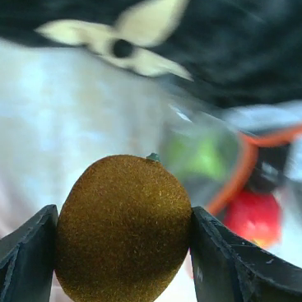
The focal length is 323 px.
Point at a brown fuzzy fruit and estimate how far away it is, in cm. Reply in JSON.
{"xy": [123, 234], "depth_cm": 12.4}
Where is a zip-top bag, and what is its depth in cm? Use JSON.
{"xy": [267, 182], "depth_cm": 32.5}
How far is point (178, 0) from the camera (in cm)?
26.1
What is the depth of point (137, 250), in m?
0.125
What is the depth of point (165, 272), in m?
0.132
